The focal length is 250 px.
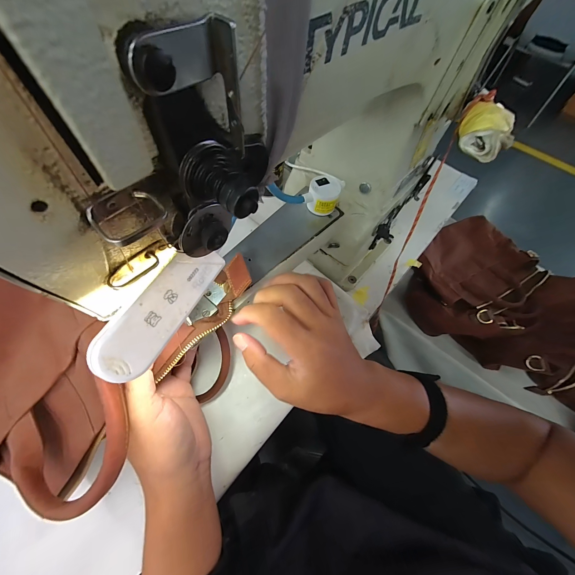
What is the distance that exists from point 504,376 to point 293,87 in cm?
76.2

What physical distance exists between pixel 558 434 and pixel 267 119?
0.397m

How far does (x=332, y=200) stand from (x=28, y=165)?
0.269 m

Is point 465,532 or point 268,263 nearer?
point 268,263

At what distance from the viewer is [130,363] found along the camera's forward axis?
0.107m

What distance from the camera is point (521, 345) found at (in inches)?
21.07

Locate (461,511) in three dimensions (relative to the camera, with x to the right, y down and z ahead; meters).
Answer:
(0.260, 0.335, 0.380)

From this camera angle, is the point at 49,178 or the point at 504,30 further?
the point at 504,30

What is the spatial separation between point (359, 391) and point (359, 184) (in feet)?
0.782

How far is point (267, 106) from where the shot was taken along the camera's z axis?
107 mm

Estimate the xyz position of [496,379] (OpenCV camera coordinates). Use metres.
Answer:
(0.487, 0.214, 0.590)

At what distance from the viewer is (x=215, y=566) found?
0.209 meters

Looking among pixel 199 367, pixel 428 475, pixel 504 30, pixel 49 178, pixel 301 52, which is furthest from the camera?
pixel 428 475

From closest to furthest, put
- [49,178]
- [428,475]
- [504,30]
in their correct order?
[49,178] → [504,30] → [428,475]

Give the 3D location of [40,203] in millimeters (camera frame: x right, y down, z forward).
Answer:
(-67, -23, 69)

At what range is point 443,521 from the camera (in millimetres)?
373

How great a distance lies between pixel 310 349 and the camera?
0.196 meters

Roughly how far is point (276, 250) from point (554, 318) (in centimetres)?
66.9

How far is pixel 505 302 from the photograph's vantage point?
1.940 ft

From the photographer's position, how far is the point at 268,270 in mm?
274

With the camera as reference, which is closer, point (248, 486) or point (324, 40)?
point (324, 40)

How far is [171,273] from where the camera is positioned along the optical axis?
0.403ft
